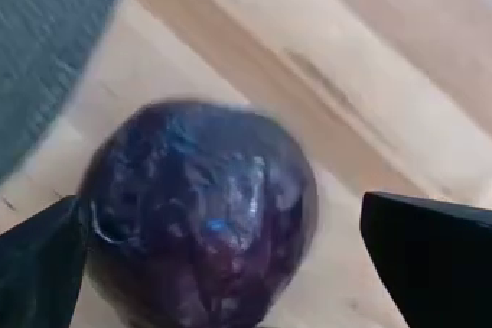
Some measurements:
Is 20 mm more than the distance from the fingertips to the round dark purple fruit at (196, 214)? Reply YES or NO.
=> YES
